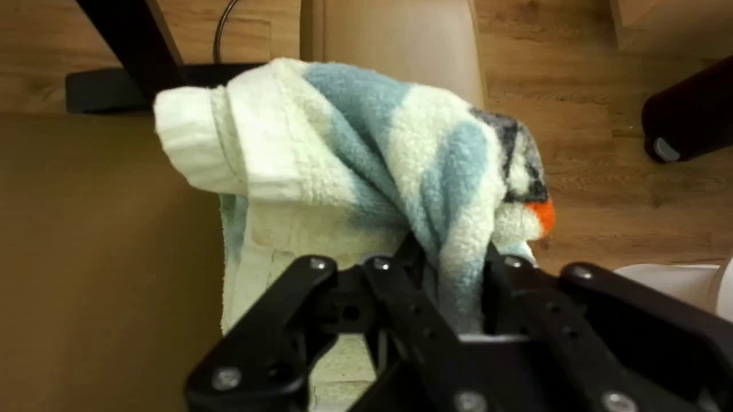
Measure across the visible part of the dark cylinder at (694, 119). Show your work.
Physical size ≈ 19.3 cm
Opposite edges: (681, 81), (706, 153)
Apparent size = √((706 − 681)² + (153 − 81)²) = 76 px
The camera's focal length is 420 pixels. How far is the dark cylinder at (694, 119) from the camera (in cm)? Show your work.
Distance from the camera = focal length × physical size ÷ apparent size = 420 × 19.3 ÷ 76 = 106.7 cm
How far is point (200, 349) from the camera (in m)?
0.377
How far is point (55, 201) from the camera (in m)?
0.385
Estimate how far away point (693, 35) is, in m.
1.117
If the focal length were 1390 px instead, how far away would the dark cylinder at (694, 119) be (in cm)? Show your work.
Distance from the camera = focal length × physical size ÷ apparent size = 1390 × 19.3 ÷ 76 = 353.0 cm
